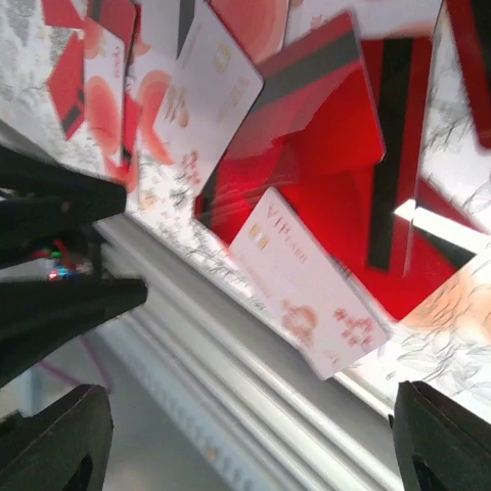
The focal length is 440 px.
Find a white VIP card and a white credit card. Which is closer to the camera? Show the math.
White VIP card: at (311, 301), depth ≈ 21.1 cm
White credit card: at (410, 23), depth ≈ 14.0 cm
Compare the depths: 14.0 < 21.1
Closer: white credit card
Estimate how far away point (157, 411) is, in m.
0.391
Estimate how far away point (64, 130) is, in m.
0.373
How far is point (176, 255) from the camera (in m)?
0.299
